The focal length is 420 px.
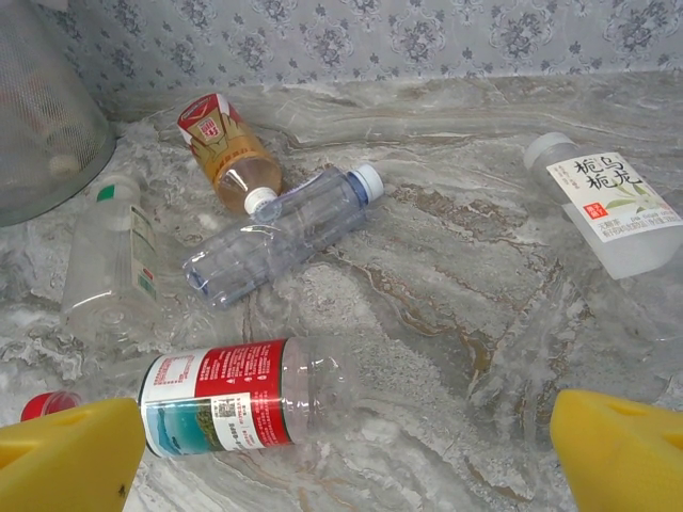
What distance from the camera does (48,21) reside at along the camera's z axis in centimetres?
62.8

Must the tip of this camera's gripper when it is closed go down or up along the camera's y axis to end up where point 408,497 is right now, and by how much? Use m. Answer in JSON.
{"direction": "down", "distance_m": 0.107}

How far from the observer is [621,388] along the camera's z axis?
25.6 centimetres

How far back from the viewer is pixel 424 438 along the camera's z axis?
26.2 centimetres

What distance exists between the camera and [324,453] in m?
0.269

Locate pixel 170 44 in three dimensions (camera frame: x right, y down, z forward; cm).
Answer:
(-25.1, -30.8, 60.0)

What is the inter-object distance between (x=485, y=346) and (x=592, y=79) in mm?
340

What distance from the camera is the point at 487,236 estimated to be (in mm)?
347

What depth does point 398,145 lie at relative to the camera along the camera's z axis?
1.449 feet

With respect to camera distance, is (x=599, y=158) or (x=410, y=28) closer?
(x=599, y=158)

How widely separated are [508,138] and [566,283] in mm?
176

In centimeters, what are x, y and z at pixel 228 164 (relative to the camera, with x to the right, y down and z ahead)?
(-10.3, -8.3, 37.7)

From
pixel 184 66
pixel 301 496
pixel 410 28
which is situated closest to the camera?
pixel 301 496

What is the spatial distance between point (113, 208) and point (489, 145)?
0.370 metres

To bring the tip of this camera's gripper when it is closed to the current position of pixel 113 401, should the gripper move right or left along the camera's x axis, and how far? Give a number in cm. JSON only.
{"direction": "left", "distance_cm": 4.9}

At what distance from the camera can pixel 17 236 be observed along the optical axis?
0.485 meters

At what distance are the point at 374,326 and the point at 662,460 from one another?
25.8 centimetres

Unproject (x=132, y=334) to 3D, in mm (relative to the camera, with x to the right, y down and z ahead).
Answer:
(-175, 65, 344)

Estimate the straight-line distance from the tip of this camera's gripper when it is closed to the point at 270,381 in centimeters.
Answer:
16.0

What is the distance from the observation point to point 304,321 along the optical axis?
33.3 centimetres

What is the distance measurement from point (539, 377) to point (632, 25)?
1.298 feet

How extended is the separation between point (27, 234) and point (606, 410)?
58.7cm

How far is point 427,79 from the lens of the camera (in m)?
0.506

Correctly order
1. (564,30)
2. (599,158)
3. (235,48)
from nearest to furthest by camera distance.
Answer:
(599,158) → (564,30) → (235,48)

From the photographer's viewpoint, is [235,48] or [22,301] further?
[235,48]

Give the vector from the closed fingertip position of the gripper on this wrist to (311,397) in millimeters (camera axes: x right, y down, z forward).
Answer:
(-23, 62, 194)

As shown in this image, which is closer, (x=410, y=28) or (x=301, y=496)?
(x=301, y=496)
